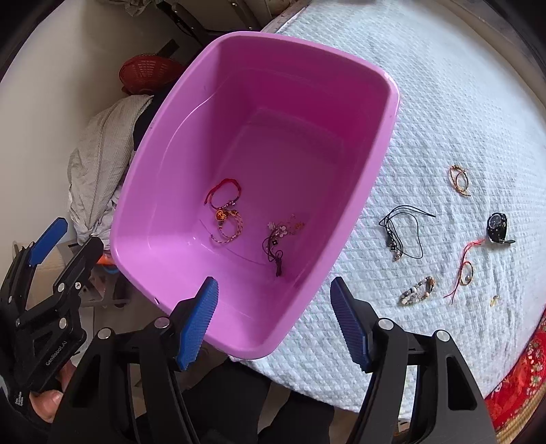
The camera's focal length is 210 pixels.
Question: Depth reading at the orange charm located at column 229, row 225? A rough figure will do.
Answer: 382 millimetres

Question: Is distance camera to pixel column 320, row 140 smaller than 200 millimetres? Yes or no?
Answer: no

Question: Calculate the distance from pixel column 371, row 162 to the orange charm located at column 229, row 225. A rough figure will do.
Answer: 280 millimetres

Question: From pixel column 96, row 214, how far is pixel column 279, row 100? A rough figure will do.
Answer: 830 millimetres

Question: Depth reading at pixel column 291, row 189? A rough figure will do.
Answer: 361 millimetres

